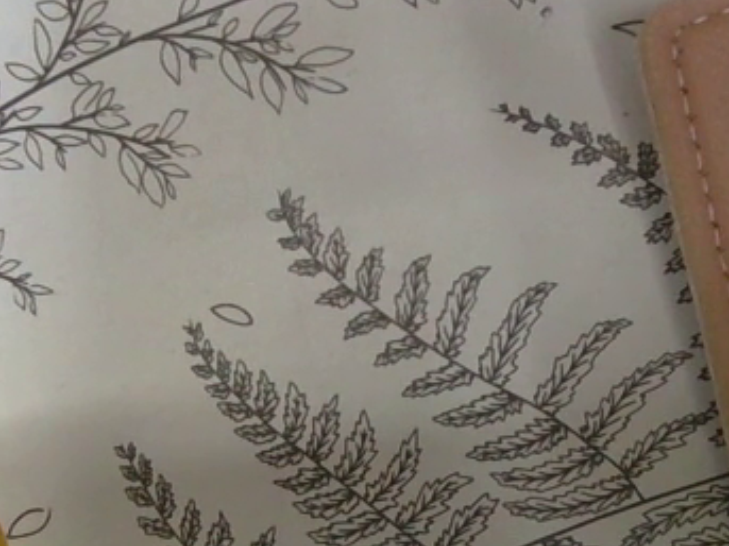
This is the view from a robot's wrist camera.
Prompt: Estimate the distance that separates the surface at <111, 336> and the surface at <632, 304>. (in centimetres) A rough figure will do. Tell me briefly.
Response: Close to 6cm.

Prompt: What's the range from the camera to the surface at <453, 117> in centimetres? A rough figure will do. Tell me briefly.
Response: 10cm or so.

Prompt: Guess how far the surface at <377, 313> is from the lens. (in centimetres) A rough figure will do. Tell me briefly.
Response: Approximately 10cm.

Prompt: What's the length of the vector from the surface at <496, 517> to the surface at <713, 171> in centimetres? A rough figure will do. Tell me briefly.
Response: About 5cm.

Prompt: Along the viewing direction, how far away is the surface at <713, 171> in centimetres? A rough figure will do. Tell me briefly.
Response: The camera is 9cm from the surface at <713, 171>.

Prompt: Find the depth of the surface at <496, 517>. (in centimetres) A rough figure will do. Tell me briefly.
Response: The camera is 10cm from the surface at <496, 517>.

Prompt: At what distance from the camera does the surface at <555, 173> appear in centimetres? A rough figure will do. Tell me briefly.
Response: 10cm or so.

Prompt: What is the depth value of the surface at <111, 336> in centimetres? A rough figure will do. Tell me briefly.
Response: The surface at <111, 336> sits about 11cm away.

